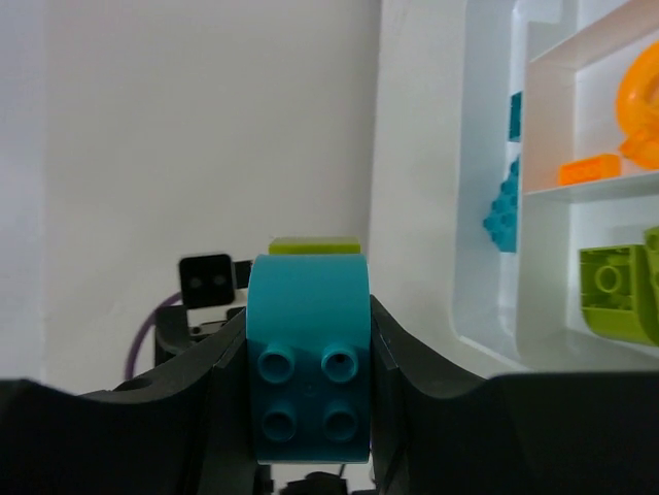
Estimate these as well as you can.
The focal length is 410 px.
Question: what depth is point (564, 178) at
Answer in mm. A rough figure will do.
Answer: 238

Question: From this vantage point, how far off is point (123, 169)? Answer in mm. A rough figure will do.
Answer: 677

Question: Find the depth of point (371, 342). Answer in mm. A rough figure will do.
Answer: 103

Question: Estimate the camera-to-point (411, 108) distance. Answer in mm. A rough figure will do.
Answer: 527

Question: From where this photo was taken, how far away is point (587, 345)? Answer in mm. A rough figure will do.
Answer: 232

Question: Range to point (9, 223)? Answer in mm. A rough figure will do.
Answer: 666

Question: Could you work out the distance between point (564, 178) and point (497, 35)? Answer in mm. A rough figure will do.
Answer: 141

